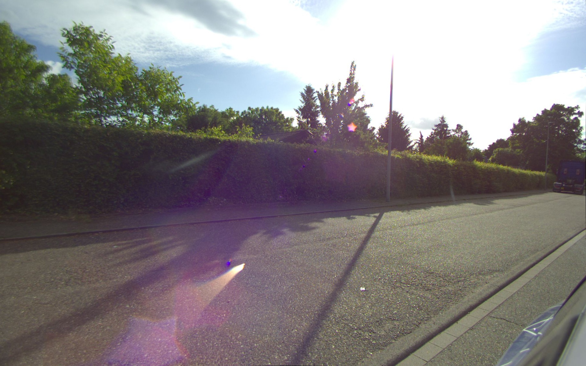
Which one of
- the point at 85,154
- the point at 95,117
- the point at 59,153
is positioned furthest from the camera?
the point at 95,117

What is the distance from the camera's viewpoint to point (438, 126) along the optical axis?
5738cm

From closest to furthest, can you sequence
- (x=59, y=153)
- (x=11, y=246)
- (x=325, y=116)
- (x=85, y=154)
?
(x=11, y=246) → (x=85, y=154) → (x=59, y=153) → (x=325, y=116)

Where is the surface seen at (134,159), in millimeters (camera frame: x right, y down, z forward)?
(-4493, -574, 8826)

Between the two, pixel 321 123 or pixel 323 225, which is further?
pixel 321 123

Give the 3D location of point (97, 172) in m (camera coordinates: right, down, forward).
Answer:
(-4.57, -0.17, 7.25)

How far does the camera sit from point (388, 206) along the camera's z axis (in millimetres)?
11721

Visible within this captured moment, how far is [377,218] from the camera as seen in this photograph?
8980 millimetres

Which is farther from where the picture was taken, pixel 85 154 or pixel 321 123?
pixel 321 123

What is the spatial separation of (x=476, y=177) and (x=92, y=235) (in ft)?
79.4

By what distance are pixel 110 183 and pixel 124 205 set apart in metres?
0.63

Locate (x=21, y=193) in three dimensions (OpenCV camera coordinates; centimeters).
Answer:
(-569, 28, 643)

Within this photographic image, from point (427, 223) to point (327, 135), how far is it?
30.3 ft

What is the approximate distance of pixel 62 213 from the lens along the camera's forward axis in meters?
6.84

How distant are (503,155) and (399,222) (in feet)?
220

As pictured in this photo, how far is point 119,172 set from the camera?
24.8 ft

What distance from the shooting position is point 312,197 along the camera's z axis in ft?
38.4

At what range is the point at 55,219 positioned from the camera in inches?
260

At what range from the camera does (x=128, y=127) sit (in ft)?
27.2

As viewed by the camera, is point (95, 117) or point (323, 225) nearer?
point (323, 225)

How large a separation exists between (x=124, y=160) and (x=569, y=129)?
71.8 m

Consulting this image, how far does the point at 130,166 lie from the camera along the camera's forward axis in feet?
28.8

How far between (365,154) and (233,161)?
6.58 m
